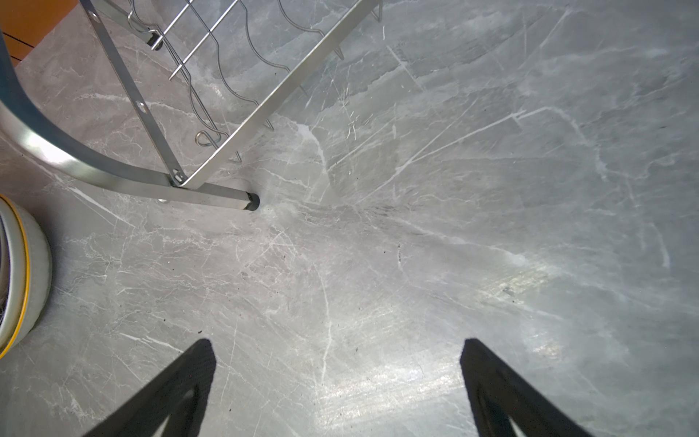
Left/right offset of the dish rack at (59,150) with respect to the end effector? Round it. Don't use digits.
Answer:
thirteen centimetres to the left
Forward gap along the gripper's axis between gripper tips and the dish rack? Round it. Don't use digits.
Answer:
five centimetres
